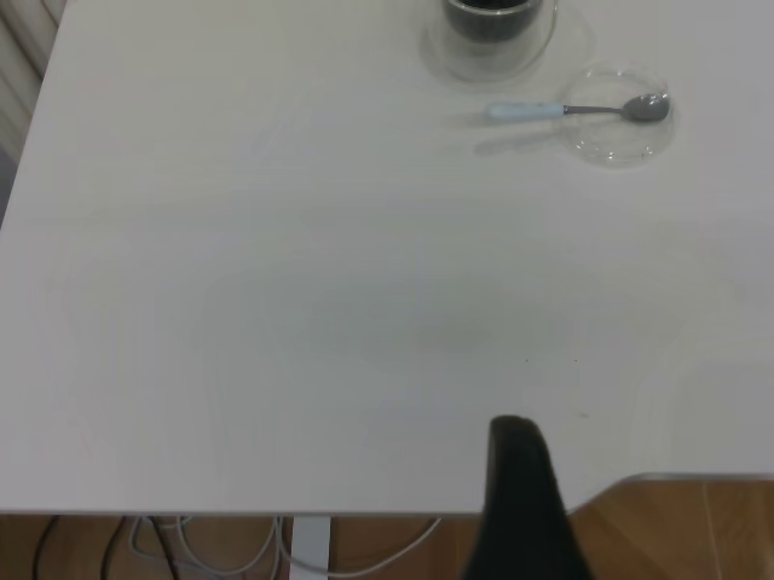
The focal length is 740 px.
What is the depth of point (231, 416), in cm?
47.5
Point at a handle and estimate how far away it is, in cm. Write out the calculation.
Pixel: (498, 111)
Endpoints: (486, 112), (564, 112)
Apparent size = 564 - 486 = 78 px
True size: about 5.8 cm
Depth = focal length * true size / apparent size = 740 * 5.8 / 78 = 55.0 cm
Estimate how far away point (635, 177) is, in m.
0.538
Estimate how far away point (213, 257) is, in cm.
52.7
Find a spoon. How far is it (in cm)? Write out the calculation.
Pixel: (646, 108)
Endpoints: (488, 117), (669, 107)
Apparent size = sqrt((669 - 488)^2 + (117 - 107)^2) = 181 px
True size: about 13.3 cm
Depth = focal length * true size / apparent size = 740 * 13.3 / 181 = 54.4 cm
